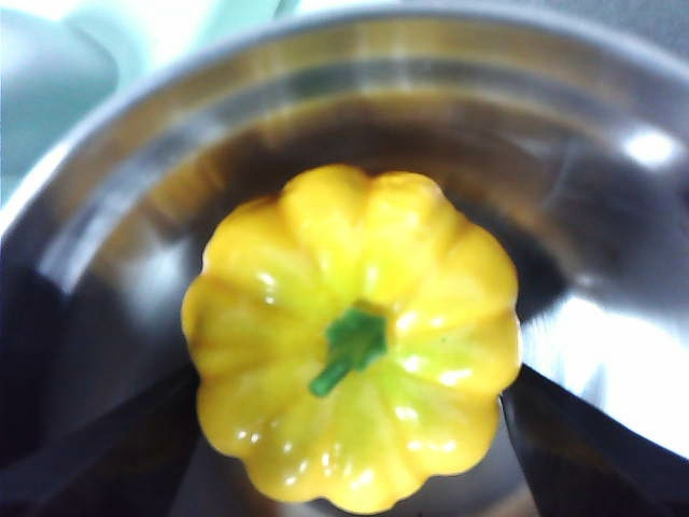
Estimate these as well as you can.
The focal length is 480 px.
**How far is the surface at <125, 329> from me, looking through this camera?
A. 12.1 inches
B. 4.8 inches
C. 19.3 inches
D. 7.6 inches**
B

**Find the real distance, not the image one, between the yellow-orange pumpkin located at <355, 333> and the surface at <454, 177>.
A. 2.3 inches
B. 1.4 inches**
A

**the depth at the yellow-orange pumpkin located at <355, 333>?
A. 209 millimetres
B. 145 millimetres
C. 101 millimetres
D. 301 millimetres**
C

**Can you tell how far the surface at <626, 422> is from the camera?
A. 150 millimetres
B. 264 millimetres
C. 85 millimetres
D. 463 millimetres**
A

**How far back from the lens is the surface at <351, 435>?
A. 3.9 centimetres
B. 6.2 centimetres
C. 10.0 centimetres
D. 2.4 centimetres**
C

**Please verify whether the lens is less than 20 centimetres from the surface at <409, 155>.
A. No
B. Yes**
B

